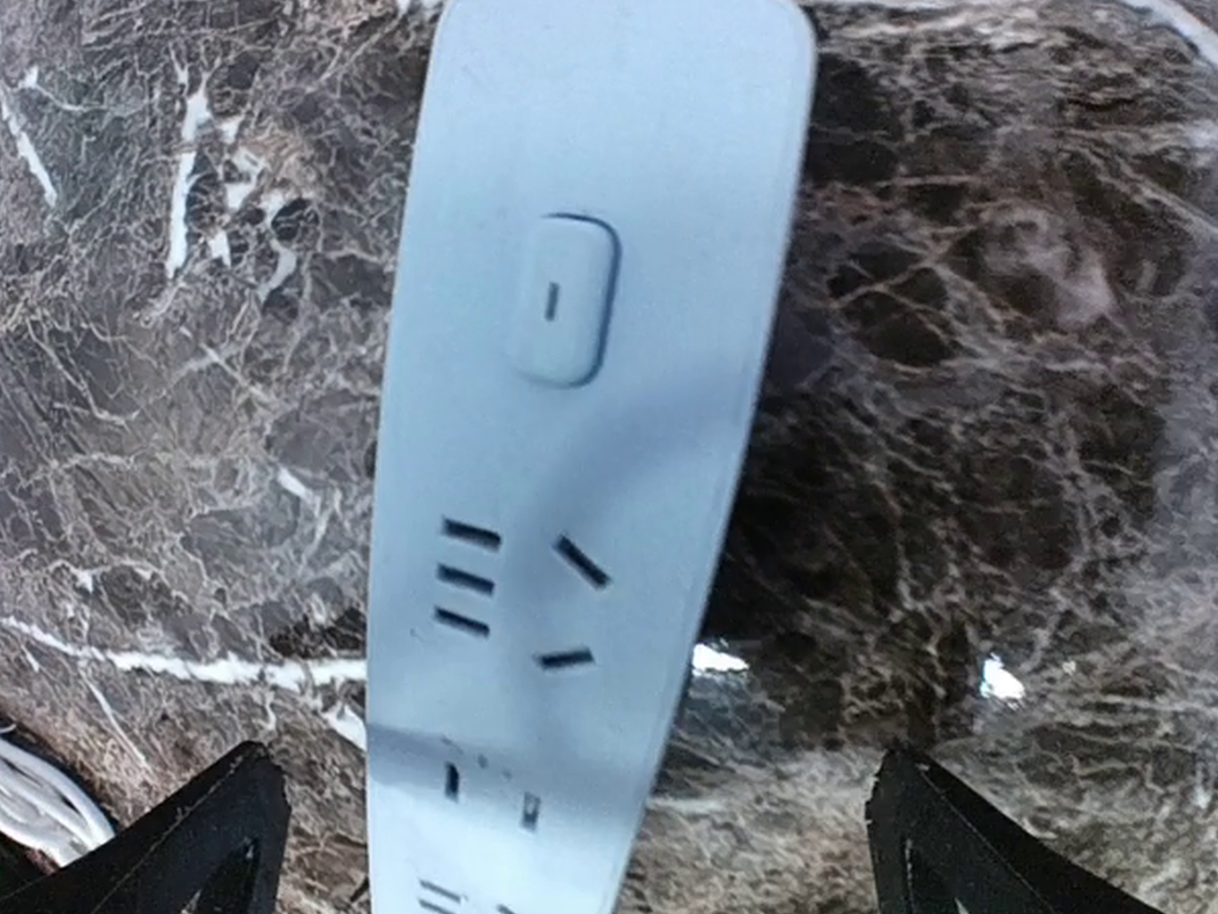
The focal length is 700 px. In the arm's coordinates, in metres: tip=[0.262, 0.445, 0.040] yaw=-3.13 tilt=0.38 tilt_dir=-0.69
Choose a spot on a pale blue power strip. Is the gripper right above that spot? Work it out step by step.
Pale blue power strip: pixel (613, 131)
Where the gripper would land: (580, 795)
Error right in the image ≈ 0.006 m
Error up in the image ≈ 0.088 m
Image right, in the arm's axes = (cos(yaw), sin(yaw)) = (cos(-3.13), sin(-3.13)) = (-1.000, -0.012)
Image up, in the arm's axes = (-sin(yaw), cos(yaw)) = (0.012, -1.000)
Move = error right × image right + error up × image up = 0.006 × (-1.000, -0.012) + 0.088 × (0.012, -1.000) = (-0.005, -0.088) m
New position = tip + move = (0.262, 0.445) + (-0.005, -0.088) = (0.257, 0.357) m
Distance to move = √((-0.005)² + (-0.088)²) = 0.088 m
Lined up (within 0.02 m)? 0.088 ≥ 0.02, so no
